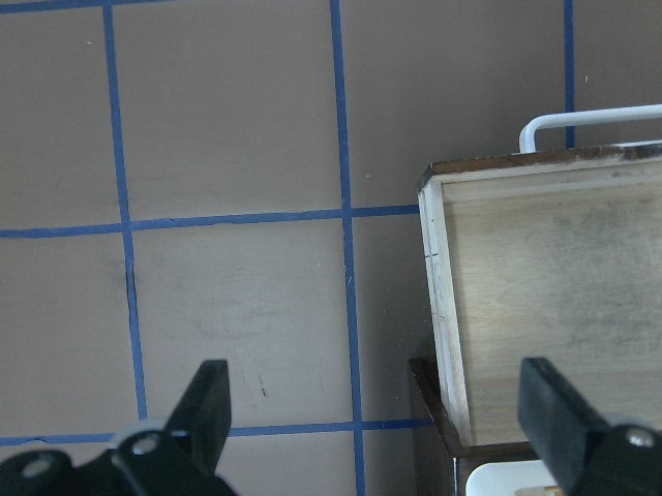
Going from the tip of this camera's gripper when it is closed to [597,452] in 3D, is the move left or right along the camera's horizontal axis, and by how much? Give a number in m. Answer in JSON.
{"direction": "right", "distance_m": 0.039}

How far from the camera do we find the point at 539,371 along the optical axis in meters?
0.130

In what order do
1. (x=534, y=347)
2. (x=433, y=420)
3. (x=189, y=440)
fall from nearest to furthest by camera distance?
(x=189, y=440) < (x=433, y=420) < (x=534, y=347)

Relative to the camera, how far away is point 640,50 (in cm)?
50.4

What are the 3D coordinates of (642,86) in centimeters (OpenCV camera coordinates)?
(31.9, -16.9, 50.7)

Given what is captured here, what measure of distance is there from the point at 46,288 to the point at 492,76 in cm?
53.4

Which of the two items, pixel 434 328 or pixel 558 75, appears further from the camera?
pixel 558 75

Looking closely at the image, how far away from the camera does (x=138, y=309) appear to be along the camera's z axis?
0.531m

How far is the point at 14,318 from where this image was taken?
533mm

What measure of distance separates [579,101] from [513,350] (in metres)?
0.284

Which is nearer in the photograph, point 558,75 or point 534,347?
point 534,347

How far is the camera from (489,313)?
40.6 centimetres

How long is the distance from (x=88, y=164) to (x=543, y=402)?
1.728 feet

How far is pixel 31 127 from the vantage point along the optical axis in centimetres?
51.8

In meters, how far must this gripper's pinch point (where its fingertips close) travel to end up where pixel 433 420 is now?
0.244

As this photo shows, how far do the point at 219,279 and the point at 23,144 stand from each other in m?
0.257

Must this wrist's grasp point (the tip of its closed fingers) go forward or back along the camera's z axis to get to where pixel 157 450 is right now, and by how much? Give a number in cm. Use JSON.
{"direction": "back", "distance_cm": 6.3}

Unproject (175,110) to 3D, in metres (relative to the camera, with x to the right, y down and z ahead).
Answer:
(-0.175, -0.146, 0.515)

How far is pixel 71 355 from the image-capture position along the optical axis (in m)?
0.536

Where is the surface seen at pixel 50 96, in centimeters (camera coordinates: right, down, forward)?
(-30.9, -16.1, 51.5)

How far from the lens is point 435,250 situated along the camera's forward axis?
37.3 cm

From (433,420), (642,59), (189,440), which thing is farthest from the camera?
(642,59)

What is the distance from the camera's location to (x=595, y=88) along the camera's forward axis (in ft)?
1.665

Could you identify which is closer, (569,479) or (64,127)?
(569,479)

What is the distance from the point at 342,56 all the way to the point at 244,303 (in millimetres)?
284

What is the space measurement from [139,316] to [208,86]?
0.857ft

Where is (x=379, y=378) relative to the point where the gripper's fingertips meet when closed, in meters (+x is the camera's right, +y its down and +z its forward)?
(0.032, 0.107, 0.374)
